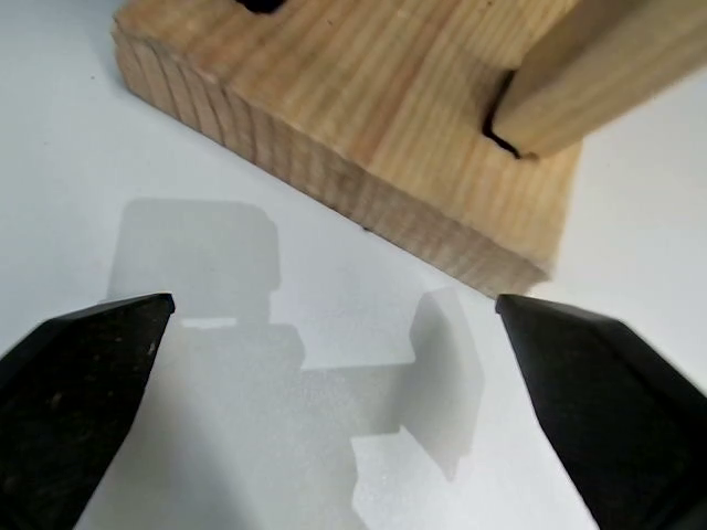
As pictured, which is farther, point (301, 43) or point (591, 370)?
point (301, 43)

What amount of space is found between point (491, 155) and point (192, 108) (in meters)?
0.103

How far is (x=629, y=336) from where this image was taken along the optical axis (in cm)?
6.1

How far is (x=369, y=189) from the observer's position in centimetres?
11.0

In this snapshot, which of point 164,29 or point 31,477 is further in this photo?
point 164,29

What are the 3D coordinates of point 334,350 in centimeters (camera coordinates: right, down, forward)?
(-0.5, 2.2, 11.2)

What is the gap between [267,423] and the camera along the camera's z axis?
102 mm

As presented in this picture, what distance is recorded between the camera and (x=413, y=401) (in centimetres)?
11.2

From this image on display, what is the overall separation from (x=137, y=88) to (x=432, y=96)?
104 mm

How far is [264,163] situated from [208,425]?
0.294 ft

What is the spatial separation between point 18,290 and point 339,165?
0.103 metres

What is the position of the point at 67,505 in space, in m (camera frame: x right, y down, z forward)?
(-0.052, 0.041, 0.061)

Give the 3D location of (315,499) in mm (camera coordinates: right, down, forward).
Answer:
(-10, 63, 98)

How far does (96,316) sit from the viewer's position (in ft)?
0.231

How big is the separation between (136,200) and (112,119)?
34mm

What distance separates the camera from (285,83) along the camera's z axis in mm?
103

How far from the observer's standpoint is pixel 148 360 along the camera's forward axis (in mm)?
85

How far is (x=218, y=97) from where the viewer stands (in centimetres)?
10.5

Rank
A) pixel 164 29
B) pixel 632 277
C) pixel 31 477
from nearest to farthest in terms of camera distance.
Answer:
pixel 31 477, pixel 164 29, pixel 632 277

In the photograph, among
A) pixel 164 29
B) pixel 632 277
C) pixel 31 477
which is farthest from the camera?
pixel 632 277

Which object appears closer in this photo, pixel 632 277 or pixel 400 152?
pixel 400 152

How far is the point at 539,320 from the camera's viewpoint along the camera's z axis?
0.261 feet

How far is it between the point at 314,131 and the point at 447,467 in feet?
0.371
